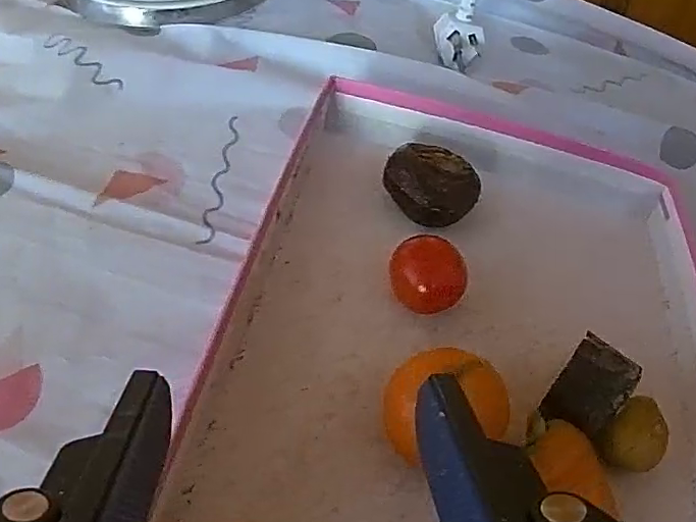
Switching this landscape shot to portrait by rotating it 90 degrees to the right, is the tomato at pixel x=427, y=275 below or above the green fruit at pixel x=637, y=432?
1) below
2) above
2
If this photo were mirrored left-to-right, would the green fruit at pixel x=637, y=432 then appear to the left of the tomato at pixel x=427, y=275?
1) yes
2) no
1
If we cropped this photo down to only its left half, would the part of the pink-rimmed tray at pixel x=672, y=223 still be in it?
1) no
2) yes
1
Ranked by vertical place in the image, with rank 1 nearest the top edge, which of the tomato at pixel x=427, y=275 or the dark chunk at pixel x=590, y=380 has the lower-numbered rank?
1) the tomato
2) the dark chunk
1
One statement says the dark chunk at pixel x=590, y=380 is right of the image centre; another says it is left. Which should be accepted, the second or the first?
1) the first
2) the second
1
